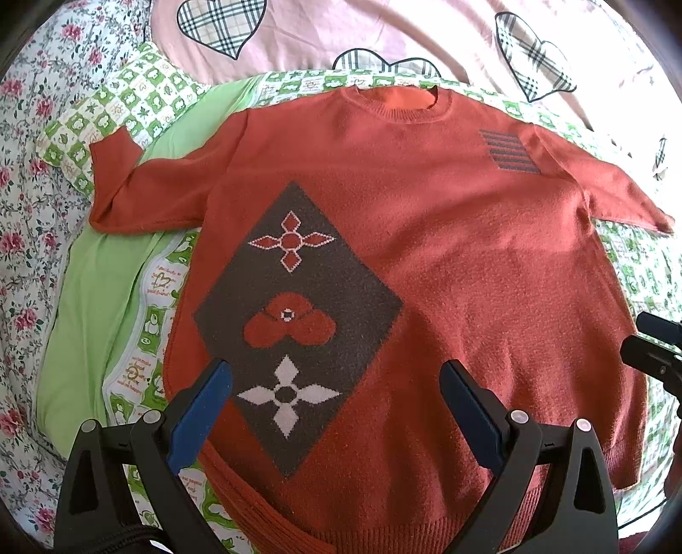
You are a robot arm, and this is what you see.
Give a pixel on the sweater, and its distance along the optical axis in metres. (x=448, y=239), 0.254 meters
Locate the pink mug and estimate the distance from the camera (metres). no pink mug in view
